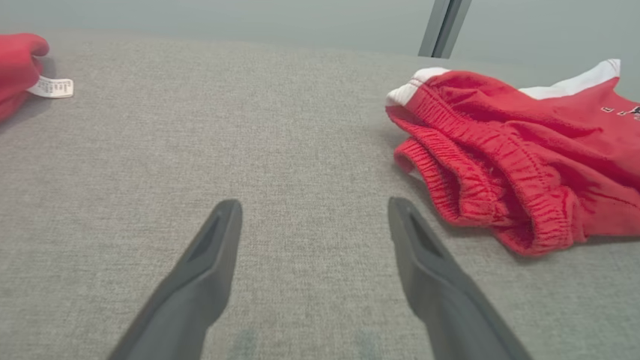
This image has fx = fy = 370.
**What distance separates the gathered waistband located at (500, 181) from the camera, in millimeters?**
Approximately 184 mm.

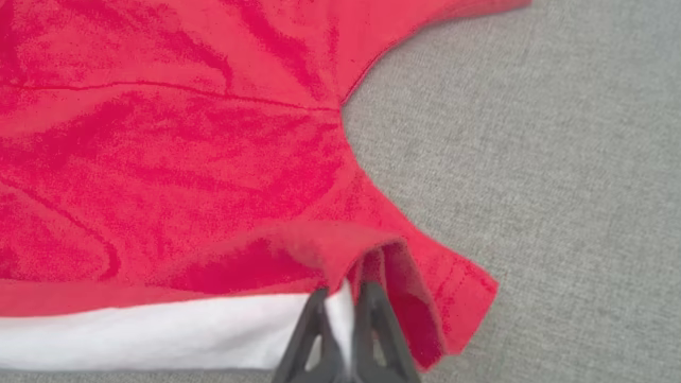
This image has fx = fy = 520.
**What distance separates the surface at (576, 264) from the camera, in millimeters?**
Approximately 187 mm.

